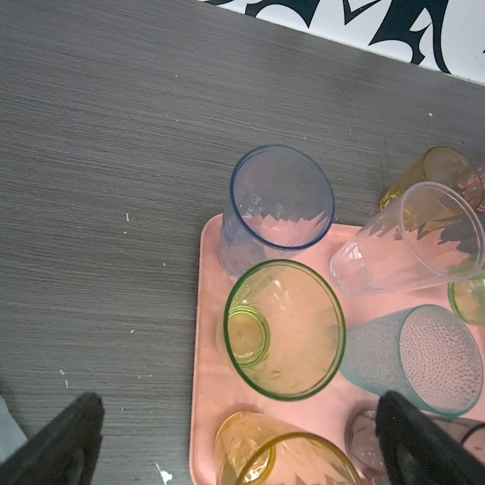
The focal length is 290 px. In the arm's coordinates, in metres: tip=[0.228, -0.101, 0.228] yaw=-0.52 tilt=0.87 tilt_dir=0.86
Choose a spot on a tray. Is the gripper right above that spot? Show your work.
Tray: at (222, 393)
Where the gripper would land: (187, 384)
Gap right in the image ≈ 0.035 m
Gap up in the image ≈ -0.009 m
Image right, in the arm's axes = (cos(yaw), sin(yaw)) = (cos(-0.52), sin(-0.52)) = (0.868, -0.497)
Image up, in the arm's axes = (-sin(yaw), cos(yaw)) = (0.497, 0.868)
Move = gap right × image right + gap up × image up = 0.035 × (0.868, -0.497) + (-0.009) × (0.497, 0.868) = (0.026, -0.025) m
New position = tip + move = (0.228, -0.101) + (0.026, -0.025) = (0.254, -0.126) m
Distance to move = √(0.026² + (-0.025)²) = 0.036 m
Lined up (within 0.02 m)? 0.036 ≥ 0.02, so no
